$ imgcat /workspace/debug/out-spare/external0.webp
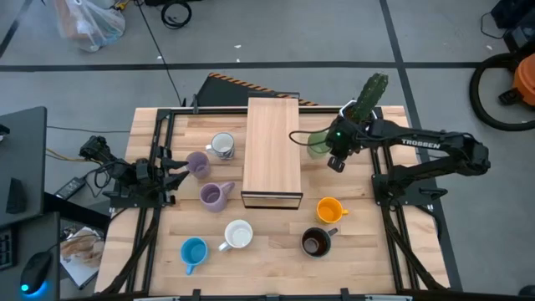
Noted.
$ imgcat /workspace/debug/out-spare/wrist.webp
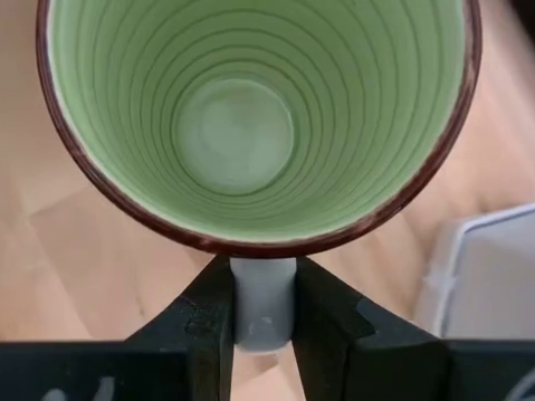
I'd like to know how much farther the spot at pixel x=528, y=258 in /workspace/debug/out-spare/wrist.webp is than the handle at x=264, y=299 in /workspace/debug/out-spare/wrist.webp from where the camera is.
150 mm more distance.

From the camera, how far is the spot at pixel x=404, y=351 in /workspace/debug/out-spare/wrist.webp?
Somewhere near 48 mm.

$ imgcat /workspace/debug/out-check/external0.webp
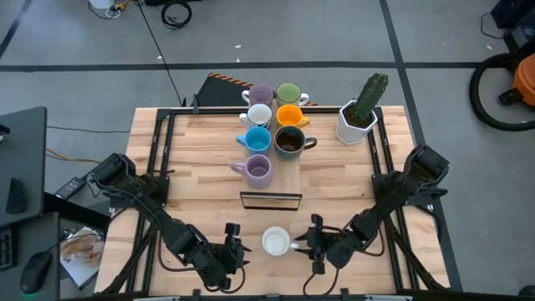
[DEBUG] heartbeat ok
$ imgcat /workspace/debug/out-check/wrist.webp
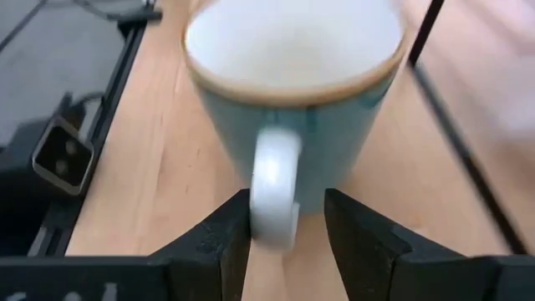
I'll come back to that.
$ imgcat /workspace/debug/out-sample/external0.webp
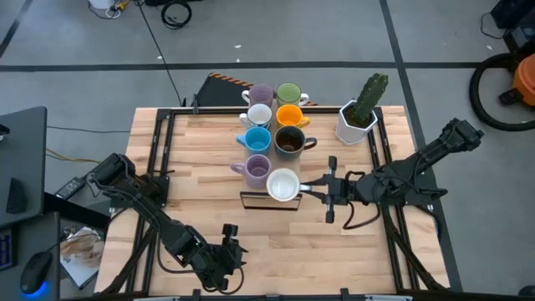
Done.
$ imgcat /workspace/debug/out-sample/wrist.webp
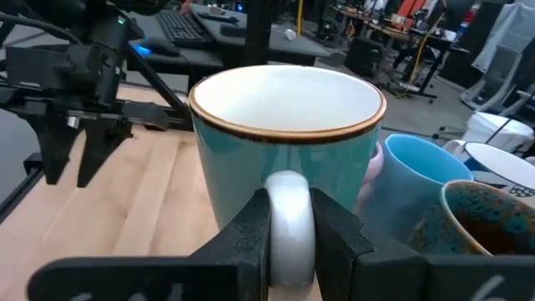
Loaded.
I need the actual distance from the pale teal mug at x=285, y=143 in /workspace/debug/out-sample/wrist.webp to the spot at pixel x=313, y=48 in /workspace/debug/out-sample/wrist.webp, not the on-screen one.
I get 1071 mm.

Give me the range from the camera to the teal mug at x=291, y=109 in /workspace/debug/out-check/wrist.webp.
Looks like 95 mm.

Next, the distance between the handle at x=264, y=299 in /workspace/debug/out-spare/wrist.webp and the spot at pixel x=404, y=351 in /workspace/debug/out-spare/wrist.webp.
Estimated: 45 mm.

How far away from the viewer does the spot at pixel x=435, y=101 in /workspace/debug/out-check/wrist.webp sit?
About 237 mm from the camera.

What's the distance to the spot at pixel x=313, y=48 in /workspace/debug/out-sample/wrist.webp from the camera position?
Roughly 1080 mm from the viewpoint.

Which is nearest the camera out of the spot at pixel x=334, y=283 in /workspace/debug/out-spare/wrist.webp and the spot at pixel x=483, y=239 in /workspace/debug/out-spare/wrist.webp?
The spot at pixel x=334, y=283 in /workspace/debug/out-spare/wrist.webp is in front.

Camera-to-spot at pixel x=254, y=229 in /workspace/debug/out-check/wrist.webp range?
91 mm or so.

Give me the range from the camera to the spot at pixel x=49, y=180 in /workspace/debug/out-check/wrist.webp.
Somewhere near 177 mm.

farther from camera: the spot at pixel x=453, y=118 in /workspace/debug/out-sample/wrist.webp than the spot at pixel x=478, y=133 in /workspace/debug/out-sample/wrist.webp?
yes

